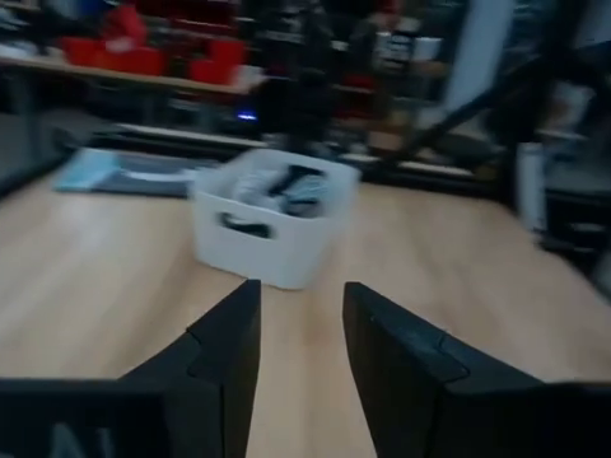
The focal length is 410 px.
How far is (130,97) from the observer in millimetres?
3122

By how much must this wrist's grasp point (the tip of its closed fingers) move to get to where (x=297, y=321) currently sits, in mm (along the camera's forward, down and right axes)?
(258, 62, -9)

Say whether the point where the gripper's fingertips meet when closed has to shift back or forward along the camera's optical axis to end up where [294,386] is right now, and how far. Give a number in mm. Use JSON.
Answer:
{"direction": "forward", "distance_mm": 190}

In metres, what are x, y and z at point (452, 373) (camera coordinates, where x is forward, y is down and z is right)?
(0.063, 0.022, 0.022)

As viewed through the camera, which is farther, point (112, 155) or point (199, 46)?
point (199, 46)

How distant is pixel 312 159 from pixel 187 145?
332 mm

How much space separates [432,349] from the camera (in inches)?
2.81

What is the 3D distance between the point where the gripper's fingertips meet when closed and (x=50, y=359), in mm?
260

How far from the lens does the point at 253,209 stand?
375mm

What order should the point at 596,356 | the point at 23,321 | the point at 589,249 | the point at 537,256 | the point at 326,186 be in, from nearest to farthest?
the point at 23,321 < the point at 596,356 < the point at 326,186 < the point at 537,256 < the point at 589,249

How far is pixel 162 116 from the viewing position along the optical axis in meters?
3.249

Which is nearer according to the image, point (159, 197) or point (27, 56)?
point (159, 197)

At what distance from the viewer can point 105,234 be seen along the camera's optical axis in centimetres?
45.2

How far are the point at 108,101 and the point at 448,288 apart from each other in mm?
3369

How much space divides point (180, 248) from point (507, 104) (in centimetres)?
60.0

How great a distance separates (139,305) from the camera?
1.144ft

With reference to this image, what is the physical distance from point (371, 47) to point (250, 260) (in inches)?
11.71

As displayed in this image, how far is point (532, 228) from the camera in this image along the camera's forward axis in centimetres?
67.1

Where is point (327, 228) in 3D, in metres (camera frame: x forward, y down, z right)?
(0.404, -0.001, 0.021)

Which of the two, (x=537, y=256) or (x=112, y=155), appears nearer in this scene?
(x=537, y=256)

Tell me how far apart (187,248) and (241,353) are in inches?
15.70

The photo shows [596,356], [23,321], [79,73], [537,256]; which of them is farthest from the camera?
[79,73]

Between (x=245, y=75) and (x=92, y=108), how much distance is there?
1.444 meters

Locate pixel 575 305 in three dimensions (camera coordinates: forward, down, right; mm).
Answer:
(472, 84, 295)

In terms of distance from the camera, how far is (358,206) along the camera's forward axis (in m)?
0.643

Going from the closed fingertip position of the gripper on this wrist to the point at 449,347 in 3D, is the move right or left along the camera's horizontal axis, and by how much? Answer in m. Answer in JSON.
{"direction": "right", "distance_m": 0.024}

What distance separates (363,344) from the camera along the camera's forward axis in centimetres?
9.2
